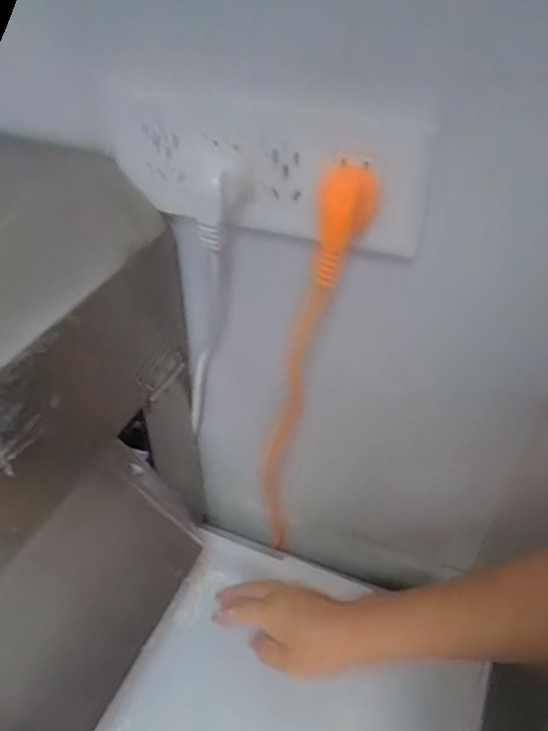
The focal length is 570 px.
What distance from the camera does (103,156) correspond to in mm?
361

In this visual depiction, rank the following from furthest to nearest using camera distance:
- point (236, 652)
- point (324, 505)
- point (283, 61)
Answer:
point (324, 505)
point (236, 652)
point (283, 61)

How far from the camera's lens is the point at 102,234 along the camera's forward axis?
0.361 metres

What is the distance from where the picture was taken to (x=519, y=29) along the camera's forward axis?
192 mm

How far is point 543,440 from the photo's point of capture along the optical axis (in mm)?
392

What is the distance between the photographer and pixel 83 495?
45.1 centimetres

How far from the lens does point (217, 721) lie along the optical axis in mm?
466

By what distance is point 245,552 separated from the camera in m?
0.540

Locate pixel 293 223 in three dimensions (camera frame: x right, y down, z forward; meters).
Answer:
(0.012, -0.086, 0.346)

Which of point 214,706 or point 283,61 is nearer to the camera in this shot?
point 283,61

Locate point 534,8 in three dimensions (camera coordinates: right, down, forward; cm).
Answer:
(7.8, -10.7, 17.2)

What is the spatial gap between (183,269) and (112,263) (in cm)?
5.9

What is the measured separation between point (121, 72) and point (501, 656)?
443 millimetres

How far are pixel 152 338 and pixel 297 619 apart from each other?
9.51 inches

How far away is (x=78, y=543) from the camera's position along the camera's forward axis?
44.8 centimetres

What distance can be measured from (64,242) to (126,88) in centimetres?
9.9

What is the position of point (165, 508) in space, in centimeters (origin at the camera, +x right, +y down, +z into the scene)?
(-9.4, 12.4, 49.6)

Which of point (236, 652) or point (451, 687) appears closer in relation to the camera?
point (451, 687)

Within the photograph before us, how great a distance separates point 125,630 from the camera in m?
0.455

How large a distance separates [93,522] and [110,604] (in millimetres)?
66

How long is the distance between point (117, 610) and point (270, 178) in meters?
0.349

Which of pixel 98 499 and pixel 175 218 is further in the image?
pixel 98 499

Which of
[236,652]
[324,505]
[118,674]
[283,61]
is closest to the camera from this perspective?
[283,61]
